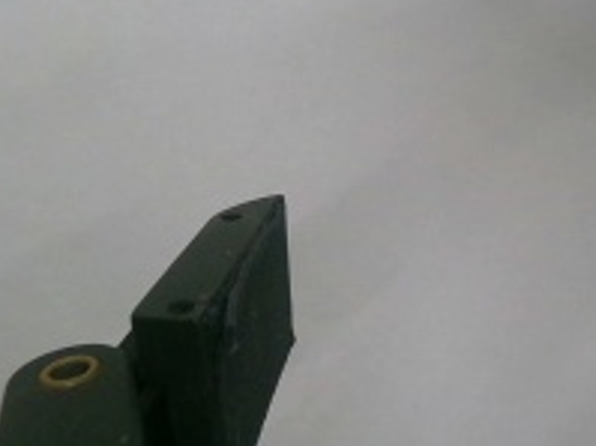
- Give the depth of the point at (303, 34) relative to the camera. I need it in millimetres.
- 228 millimetres
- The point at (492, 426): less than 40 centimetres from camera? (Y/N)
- Y
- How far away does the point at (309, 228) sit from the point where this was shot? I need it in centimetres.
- 19.0 centimetres
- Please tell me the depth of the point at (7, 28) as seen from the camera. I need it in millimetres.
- 203 millimetres
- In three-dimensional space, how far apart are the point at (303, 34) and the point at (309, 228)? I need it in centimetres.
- 7.7 centimetres
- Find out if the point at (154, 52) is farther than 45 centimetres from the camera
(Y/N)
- N
